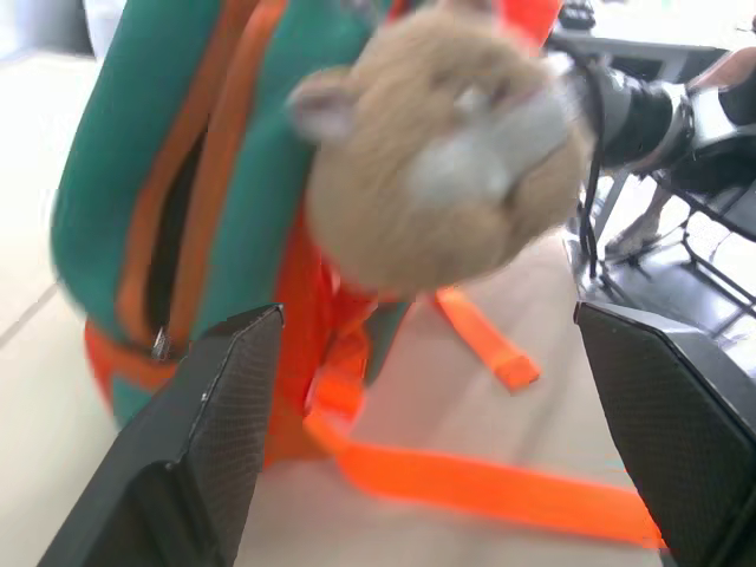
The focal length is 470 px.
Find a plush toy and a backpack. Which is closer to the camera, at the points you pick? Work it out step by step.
Plush toy: at (453, 147), depth: about 12.3 cm
Backpack: at (139, 189), depth: about 14.9 cm
Compare the depths: 12.3 < 14.9
Closer to the camera: plush toy
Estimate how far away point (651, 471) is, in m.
0.075
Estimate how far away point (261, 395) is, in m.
0.086
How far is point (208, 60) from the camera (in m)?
0.135
